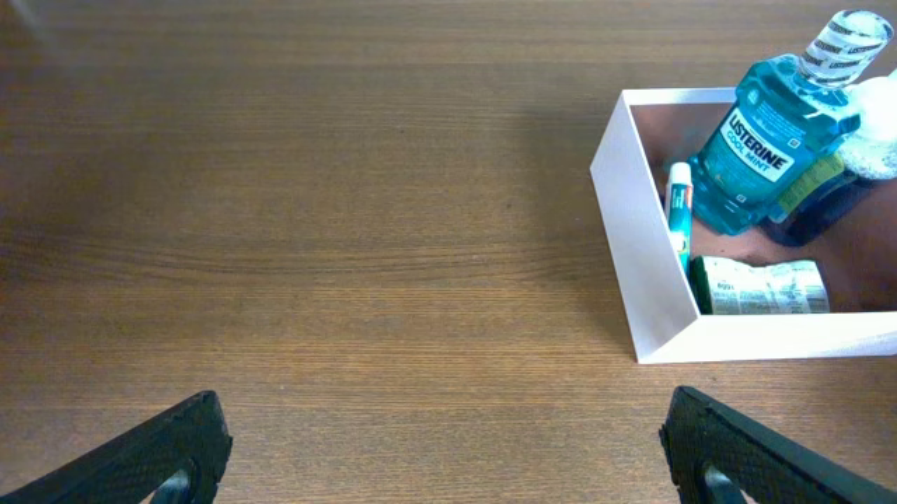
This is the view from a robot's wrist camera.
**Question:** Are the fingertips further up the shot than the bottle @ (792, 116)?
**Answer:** No.

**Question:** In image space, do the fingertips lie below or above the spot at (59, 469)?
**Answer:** In the picture, the fingertips are above the spot at (59, 469).

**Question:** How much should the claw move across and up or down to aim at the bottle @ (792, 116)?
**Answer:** Before approaching the bottle @ (792, 116), the arm must first move 8.8in right and 0.9in up.

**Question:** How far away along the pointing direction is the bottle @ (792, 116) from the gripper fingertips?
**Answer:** For the fingertips to be even with the bottle @ (792, 116), the arm must advance 9.2in.

